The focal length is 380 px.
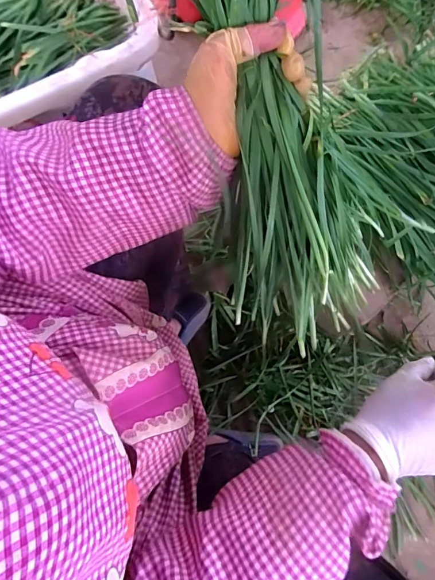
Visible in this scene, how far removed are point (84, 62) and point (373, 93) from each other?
377mm

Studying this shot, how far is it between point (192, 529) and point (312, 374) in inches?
14.80

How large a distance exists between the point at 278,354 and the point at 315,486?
0.39m

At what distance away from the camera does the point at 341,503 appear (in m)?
0.28

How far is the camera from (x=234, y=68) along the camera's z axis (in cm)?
27.1

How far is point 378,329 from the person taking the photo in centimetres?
69.3

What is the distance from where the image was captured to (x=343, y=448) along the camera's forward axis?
29.5 centimetres

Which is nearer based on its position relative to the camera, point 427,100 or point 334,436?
point 334,436

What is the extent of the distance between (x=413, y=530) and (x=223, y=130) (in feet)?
2.25

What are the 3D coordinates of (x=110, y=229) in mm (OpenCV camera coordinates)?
(-85, -54, 338)

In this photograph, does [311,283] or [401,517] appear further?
[401,517]

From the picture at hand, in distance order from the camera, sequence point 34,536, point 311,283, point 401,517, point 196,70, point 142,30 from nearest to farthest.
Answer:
point 34,536 < point 196,70 < point 311,283 < point 142,30 < point 401,517

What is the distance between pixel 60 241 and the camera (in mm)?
345

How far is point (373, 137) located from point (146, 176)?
0.34 meters

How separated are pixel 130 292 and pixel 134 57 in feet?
0.93

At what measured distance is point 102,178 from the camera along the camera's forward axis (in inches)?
11.95

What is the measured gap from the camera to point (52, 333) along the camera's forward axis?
363 mm

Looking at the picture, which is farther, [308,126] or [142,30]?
[142,30]

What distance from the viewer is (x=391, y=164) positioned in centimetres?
47.7

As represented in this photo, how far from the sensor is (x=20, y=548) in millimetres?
166

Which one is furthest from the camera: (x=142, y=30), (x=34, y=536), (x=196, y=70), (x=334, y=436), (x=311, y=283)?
(x=142, y=30)

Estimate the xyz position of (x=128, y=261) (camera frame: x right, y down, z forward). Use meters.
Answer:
(-0.093, -0.036, 0.451)

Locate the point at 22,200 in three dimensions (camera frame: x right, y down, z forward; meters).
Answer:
(-0.138, -0.070, 0.308)
